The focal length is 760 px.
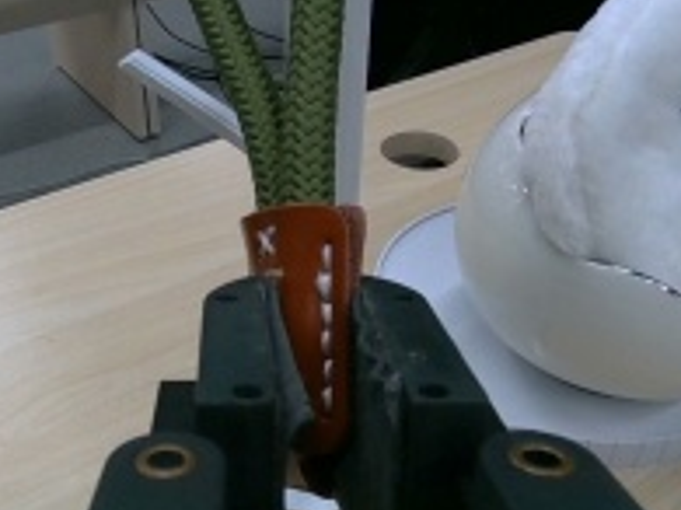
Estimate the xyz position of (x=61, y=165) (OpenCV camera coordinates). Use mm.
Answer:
(-660, -210, 1732)

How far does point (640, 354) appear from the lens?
0.266 m

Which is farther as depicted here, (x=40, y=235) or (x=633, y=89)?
(x=40, y=235)

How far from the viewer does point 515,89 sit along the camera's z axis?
0.579 metres

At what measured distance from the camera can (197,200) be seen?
44.1cm

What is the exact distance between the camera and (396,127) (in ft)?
1.711

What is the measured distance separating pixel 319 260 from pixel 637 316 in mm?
185

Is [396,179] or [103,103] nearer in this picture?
[396,179]

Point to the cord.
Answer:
(312, 43)

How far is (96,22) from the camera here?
1.770m

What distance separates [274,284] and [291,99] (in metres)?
0.026

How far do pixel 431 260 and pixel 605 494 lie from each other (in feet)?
1.026

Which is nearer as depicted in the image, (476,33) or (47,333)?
(47,333)

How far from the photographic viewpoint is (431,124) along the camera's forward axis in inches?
20.86

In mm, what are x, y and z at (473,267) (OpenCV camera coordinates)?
(50, 5, 302)

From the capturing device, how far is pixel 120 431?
0.983 ft

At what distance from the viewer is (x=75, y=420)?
11.92 inches

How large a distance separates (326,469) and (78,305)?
0.955 ft

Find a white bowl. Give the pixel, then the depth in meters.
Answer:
[560,323], 0.272 meters
